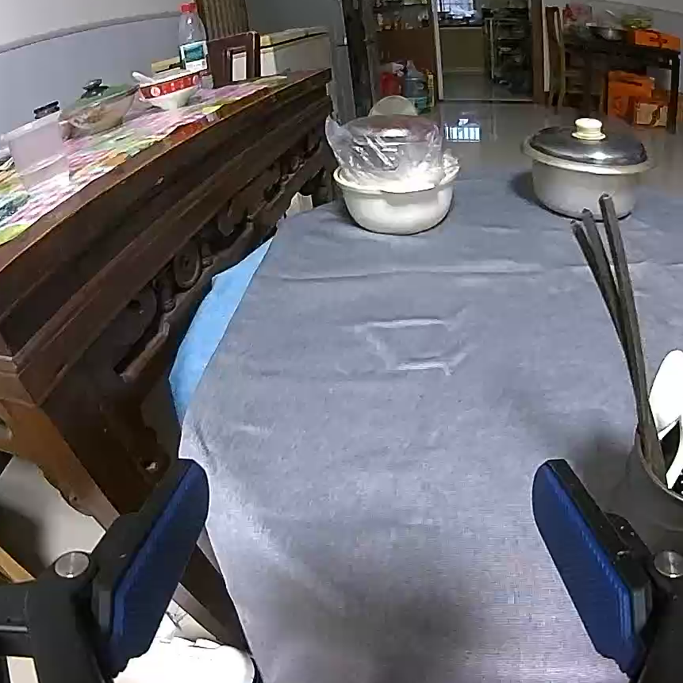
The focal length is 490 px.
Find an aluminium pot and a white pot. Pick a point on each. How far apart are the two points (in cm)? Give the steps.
Aluminium pot: at (585, 162), depth ≈ 62.4 cm
White pot: at (377, 212), depth ≈ 66.7 cm
Gap across the image ≈ 31.2 cm
Depth gap = 66.7 - 62.4 = 4.3 cm
Distance = sqrt(gap across the image^2 + depth gap^2) = sqrt(31.2^2 + 4.3^2) = 31.5 cm
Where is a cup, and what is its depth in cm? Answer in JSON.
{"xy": [665, 519], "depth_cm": 21.9}
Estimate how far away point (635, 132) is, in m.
3.309
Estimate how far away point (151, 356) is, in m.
0.501
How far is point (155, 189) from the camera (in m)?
0.475
